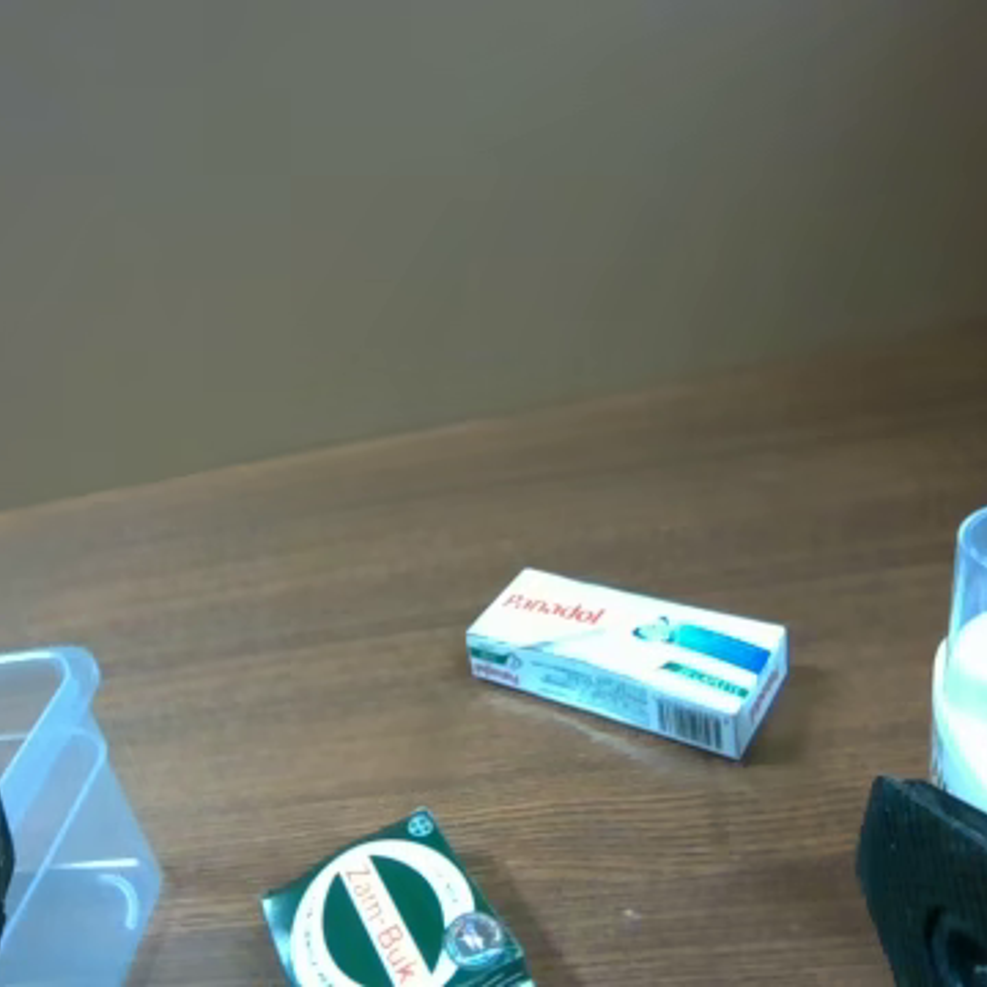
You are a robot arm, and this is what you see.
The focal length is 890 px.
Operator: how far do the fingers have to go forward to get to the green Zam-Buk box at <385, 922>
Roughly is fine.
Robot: About 4 inches, forward only.
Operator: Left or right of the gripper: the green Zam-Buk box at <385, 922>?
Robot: I'm going with left.
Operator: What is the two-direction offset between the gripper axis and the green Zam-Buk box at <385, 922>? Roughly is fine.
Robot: Shift 1 inch to the left and 6 inches down.
